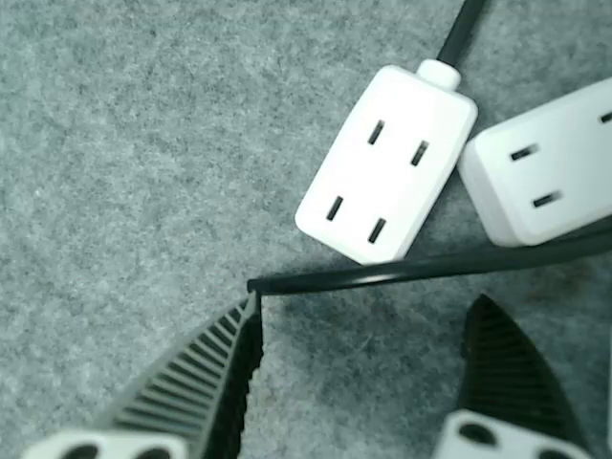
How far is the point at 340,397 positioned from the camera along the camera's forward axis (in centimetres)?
12.9

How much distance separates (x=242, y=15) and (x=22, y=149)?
8.8 centimetres

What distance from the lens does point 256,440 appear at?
0.13m

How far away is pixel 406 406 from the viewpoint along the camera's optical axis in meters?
0.13

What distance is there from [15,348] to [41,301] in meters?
0.02

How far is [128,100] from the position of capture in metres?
0.14

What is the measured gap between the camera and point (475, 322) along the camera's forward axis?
0.346 feet

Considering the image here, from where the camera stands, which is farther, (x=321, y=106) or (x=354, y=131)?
(x=321, y=106)

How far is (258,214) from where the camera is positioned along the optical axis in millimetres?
134

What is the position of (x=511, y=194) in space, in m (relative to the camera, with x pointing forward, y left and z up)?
(0.100, -0.048, 0.008)

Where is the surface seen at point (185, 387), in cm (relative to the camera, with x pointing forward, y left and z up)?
(8.6, 2.3, -3.1)

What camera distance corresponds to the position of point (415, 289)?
4.94 inches

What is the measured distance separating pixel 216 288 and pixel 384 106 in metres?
0.07

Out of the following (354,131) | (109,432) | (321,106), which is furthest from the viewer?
(321,106)

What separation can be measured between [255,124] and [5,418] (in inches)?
5.24

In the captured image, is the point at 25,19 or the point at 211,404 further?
the point at 25,19

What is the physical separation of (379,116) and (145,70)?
8.1 cm

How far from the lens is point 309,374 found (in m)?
0.13

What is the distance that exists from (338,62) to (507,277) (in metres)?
0.08

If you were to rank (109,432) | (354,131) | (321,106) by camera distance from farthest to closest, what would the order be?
(321,106), (354,131), (109,432)

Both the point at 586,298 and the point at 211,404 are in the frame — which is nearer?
the point at 211,404

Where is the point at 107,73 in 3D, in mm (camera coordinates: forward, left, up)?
(143, 65, 52)

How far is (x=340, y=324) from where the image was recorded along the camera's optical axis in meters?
0.13
